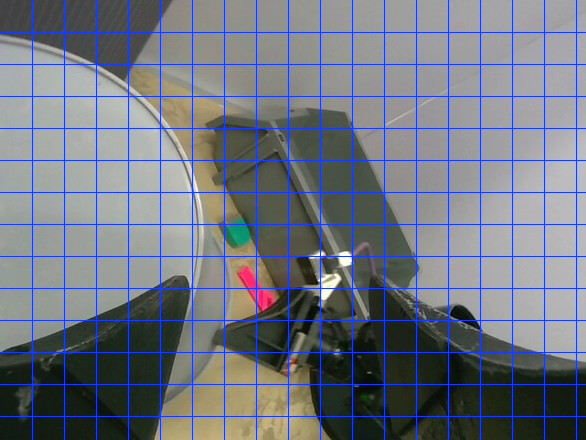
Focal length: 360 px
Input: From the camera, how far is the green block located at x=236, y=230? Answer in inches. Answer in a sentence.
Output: From the lens, the green block located at x=236, y=230 is about 24.4in away.
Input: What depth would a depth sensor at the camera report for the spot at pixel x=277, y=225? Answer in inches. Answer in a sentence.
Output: The camera is separated from the spot at pixel x=277, y=225 by 24.1in.
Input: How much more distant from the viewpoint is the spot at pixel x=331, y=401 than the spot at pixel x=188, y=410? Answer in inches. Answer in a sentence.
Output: The distance from the camera to the spot at pixel x=331, y=401 exceeds that to the spot at pixel x=188, y=410 by 6.8in.
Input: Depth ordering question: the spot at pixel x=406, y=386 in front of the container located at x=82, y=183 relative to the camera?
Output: Yes
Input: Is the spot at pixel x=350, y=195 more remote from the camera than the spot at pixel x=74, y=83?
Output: Yes
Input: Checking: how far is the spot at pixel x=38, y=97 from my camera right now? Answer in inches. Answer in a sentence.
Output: The distance from the camera to the spot at pixel x=38, y=97 is 7.8in.
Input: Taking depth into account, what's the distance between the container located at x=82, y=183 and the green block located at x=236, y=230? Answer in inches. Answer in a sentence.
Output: A string stretched from the container located at x=82, y=183 to the green block located at x=236, y=230 would measure 16.3in.
